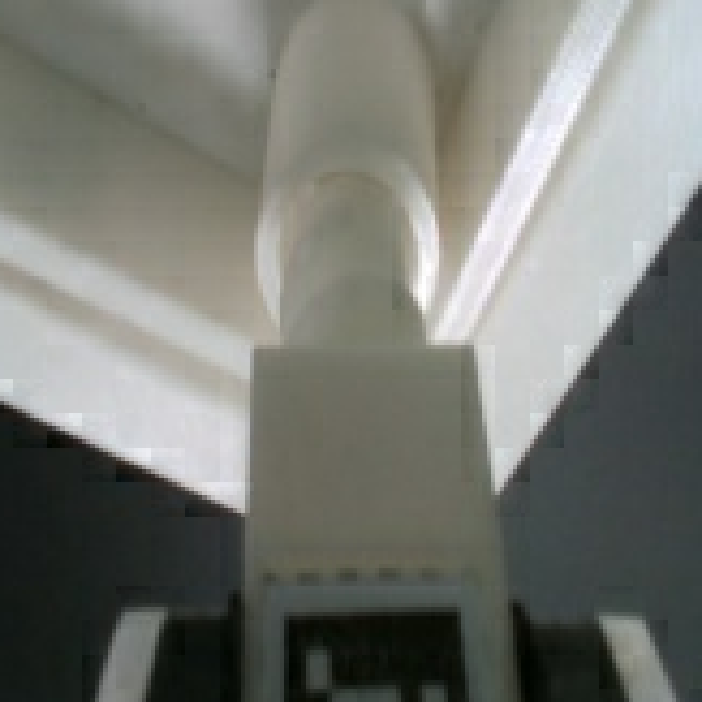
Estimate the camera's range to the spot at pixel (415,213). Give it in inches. 4.2
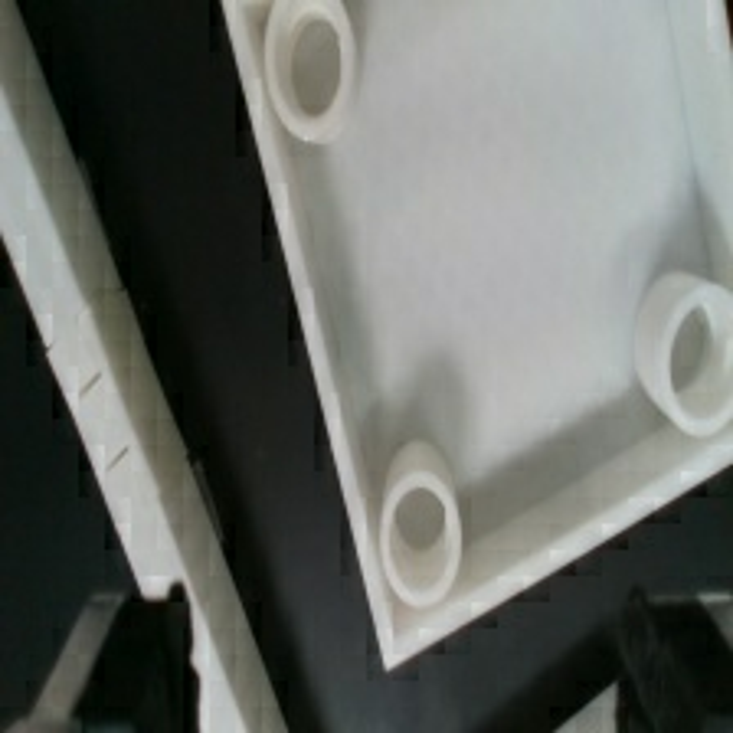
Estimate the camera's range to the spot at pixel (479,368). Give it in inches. 8.6
